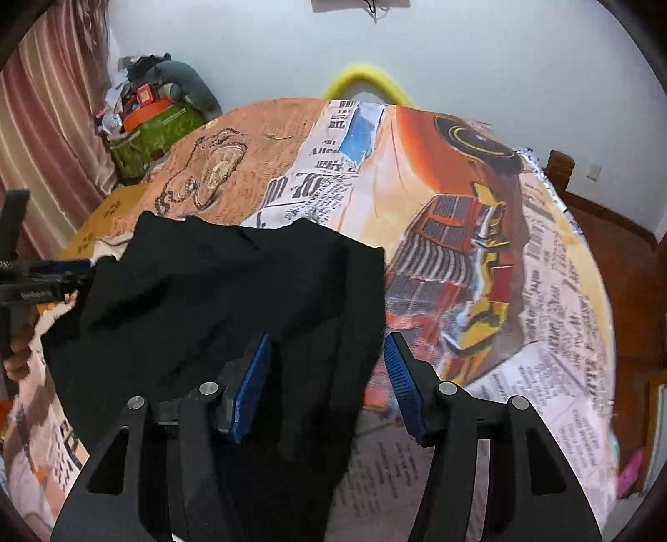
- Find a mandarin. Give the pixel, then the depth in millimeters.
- Not in frame.
- Roughly how much farther back than the black garment at pixel <216, 299> is the spot at pixel <143, 133>?
- 778 mm.
- Tell me the distance between the camera and the patterned tablecloth at pixel <479, 258>.
- 183 mm.
